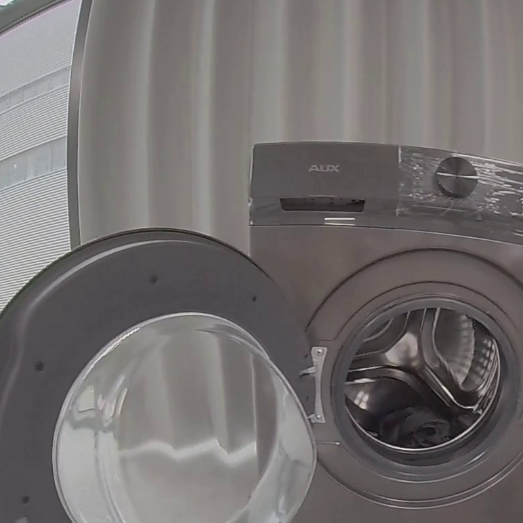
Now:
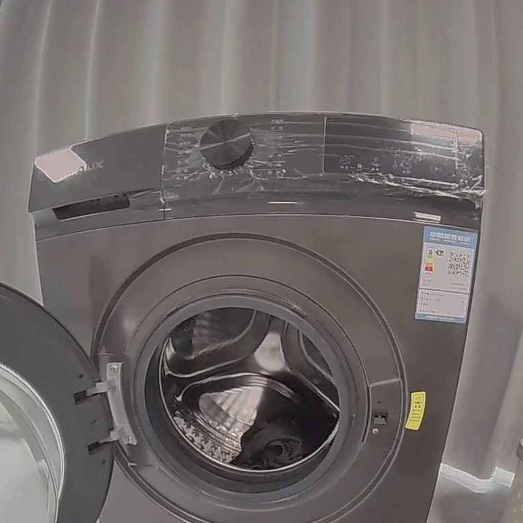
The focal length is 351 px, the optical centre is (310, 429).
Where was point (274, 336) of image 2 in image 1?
[411, 335]
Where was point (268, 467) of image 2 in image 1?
[420, 446]
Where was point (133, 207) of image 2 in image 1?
[366, 213]
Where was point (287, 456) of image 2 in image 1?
[438, 437]
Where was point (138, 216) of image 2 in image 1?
[369, 221]
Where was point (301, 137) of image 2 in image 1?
[508, 182]
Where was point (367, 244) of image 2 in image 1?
out of view
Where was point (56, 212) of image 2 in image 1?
[282, 203]
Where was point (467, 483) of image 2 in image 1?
out of view
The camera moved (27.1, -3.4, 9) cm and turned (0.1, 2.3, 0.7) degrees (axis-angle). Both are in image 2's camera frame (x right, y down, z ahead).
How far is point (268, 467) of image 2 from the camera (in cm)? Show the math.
Match in image 1: (420, 446)
Lens distortion: small
Corrected for the turn = (420, 446) rotated by (-0.1, -2.3, -0.7) degrees = (405, 445)
Disparity in x = 405 − 268 = 137 px
Pixels from centre = 405 − 310 = 95 px
Depth = (focal length × move right − pixels from centre × move ahead) / disparity = (351 × 27.1 − 95 × 9) / 137 = (9512.1 − 855) / 137 = 8657.1 / 137 = 63.2 cm
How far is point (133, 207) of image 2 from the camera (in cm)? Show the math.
Match in image 1: (366, 213)
Lens distortion: too large to triangulate
Estimated depth ≈ 35.5 cm
